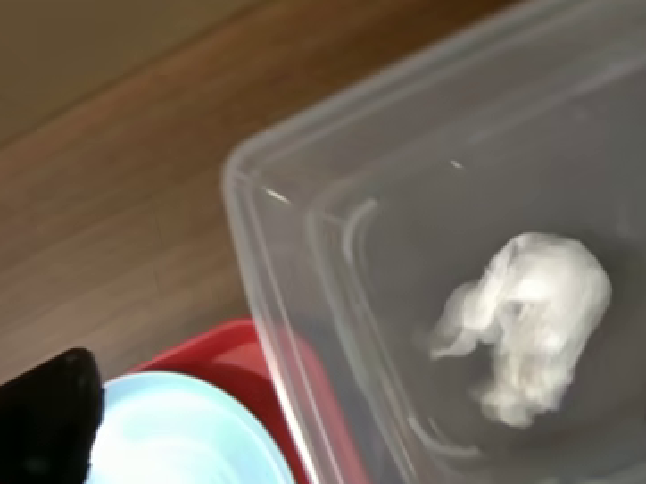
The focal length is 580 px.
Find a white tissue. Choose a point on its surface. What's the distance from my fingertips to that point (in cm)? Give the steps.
Where the fingertips would meet: pixel (372, 379), depth ≈ 9.5 cm
White tissue: pixel (529, 311), depth ≈ 27.2 cm
Forward = object depth − fingertip depth = 27.2 − 9.5 = 17.7 cm
Right of the fingertips ≈ 7.3 cm
Down from the fingertips ≈ 3.3 cm
Straight-line distance = √(forward² + right² + down²) = √(17.7² + 7.3² + 3.3²) = 19.4 cm
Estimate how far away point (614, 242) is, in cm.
30.8
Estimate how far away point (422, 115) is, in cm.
29.2
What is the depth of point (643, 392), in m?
0.285
